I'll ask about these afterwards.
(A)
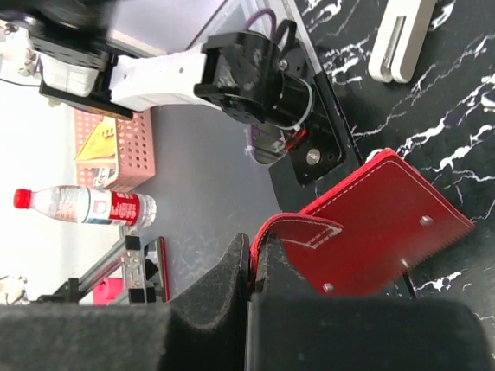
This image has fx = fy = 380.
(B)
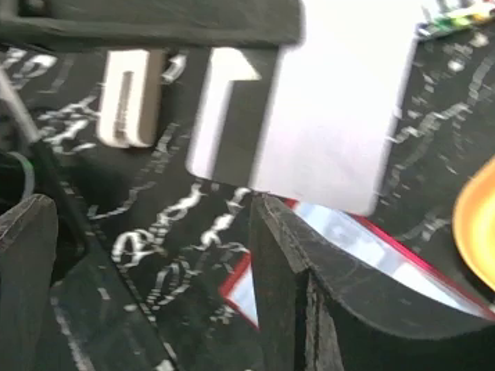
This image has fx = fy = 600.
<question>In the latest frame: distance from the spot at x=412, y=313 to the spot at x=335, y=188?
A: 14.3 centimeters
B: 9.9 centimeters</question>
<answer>B</answer>
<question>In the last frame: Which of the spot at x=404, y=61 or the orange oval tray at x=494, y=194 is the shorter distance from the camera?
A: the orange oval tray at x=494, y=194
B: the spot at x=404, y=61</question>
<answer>B</answer>
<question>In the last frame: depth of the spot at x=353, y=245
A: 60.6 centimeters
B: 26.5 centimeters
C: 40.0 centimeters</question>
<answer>C</answer>
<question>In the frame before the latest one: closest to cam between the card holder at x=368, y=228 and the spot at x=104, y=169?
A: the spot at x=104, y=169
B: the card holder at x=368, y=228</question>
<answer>B</answer>
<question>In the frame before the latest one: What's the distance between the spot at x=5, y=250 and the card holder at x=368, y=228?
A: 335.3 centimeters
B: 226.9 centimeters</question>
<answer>B</answer>
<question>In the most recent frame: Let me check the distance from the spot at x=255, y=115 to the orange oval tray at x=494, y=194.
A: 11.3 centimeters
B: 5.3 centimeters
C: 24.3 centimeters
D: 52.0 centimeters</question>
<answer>C</answer>
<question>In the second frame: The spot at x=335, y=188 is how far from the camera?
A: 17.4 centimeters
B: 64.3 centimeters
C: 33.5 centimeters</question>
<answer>A</answer>
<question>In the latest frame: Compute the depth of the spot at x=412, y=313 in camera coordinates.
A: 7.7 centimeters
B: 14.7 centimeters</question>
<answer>A</answer>
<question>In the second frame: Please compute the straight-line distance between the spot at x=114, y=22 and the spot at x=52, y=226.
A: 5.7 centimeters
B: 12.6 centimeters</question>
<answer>A</answer>
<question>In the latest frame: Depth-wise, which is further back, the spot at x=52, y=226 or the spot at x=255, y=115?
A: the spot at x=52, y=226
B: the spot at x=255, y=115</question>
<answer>B</answer>
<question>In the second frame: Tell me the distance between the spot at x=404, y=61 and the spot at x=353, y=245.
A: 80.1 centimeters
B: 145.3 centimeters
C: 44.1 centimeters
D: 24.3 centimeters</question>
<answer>D</answer>
